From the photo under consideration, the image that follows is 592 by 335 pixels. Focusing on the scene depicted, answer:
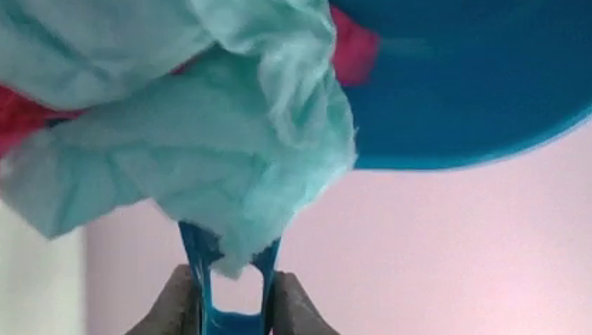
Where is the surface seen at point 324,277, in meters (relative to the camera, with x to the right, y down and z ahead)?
(0.041, 0.168, 0.920)

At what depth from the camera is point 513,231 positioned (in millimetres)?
915

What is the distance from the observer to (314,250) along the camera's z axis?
0.925 meters

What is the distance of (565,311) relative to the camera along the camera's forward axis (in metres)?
0.901

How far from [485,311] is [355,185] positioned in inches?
10.43

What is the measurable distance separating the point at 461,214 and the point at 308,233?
22.8 cm

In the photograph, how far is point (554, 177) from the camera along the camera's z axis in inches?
36.34

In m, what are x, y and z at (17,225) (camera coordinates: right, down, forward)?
(-0.361, 0.075, 0.757)

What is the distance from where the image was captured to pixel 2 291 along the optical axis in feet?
2.319

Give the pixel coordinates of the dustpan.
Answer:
(551,37)

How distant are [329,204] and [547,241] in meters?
0.322

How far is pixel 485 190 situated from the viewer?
923 millimetres

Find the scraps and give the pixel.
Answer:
(173, 105)

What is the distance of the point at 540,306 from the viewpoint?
35.50 inches

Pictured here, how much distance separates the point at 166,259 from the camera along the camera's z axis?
938 millimetres
